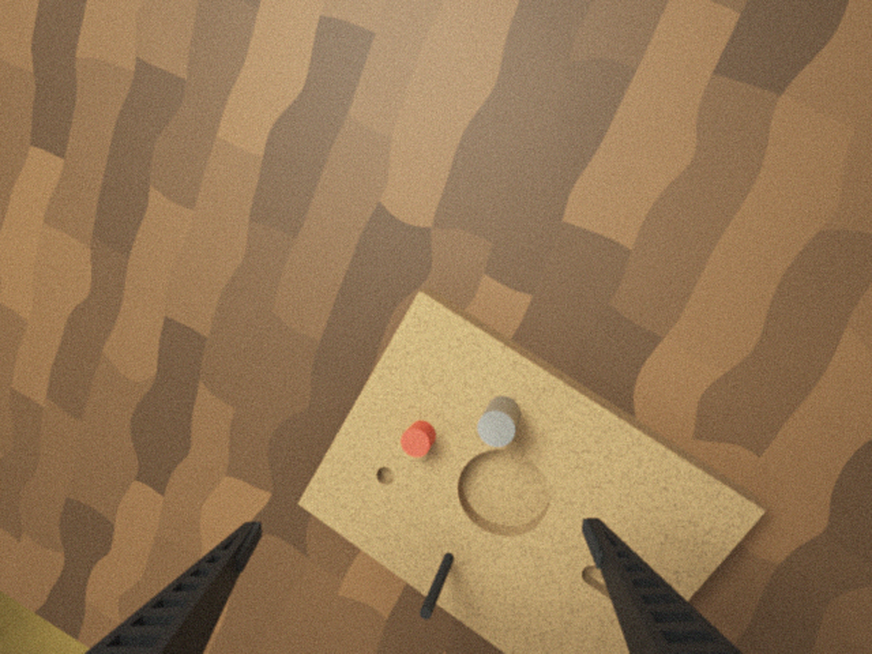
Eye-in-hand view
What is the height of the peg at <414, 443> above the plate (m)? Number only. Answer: 0.011
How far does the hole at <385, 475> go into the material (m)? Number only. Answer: 0.006
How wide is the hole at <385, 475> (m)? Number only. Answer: 0.009
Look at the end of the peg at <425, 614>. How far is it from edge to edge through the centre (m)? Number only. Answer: 0.005
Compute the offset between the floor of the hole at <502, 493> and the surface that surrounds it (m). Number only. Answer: 0.009
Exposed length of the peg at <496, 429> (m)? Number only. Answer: 0.021
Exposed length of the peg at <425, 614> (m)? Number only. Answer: 0.040
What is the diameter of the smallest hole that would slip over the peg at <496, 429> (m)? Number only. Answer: 0.015
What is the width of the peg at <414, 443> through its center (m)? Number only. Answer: 0.013
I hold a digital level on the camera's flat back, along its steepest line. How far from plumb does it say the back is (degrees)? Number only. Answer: 73
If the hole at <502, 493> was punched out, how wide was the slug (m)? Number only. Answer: 0.040
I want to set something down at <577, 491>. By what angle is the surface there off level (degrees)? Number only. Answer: 0
